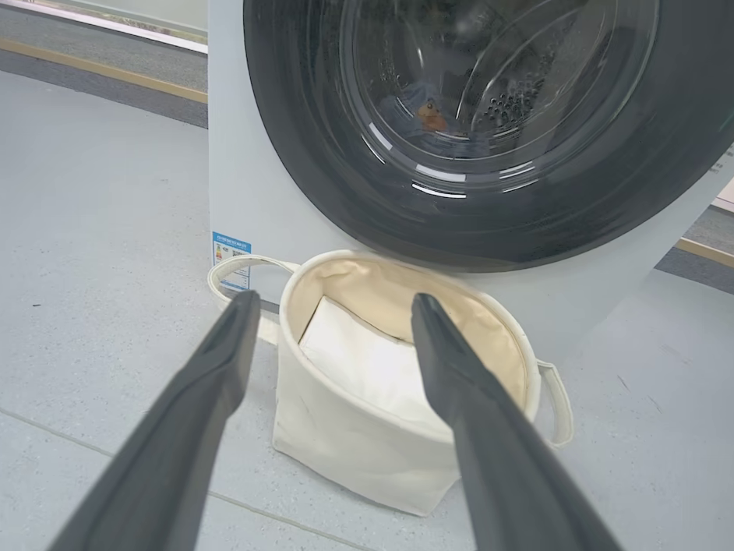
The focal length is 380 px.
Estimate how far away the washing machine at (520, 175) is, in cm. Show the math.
Physical size ≈ 62.0 cm
Edge pixels: (209, 175), (732, 175)
Size in pixels = 732 - 209 = 523 px
Depth = focal length × physical size / size in pixels = 380 × 62.0 / 523 = 45.0 cm
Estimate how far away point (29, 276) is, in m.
0.683
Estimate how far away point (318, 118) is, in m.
0.431
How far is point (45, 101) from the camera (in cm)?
119.5
